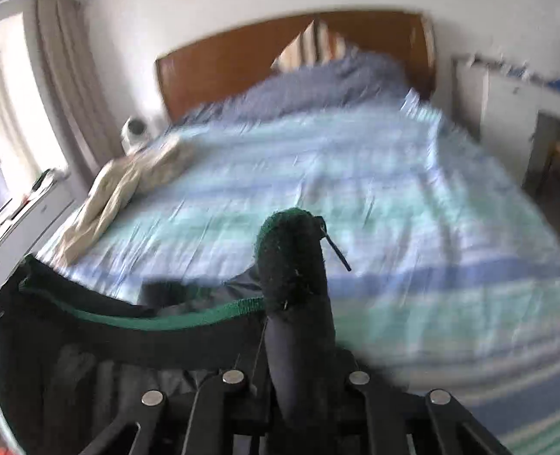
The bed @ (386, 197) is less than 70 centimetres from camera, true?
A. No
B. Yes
B

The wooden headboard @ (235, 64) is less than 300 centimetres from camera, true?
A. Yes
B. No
A

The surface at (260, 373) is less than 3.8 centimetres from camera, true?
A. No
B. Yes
A

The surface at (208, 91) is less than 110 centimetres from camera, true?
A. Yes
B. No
B

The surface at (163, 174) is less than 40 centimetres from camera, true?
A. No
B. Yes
A

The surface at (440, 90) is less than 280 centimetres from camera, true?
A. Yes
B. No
A

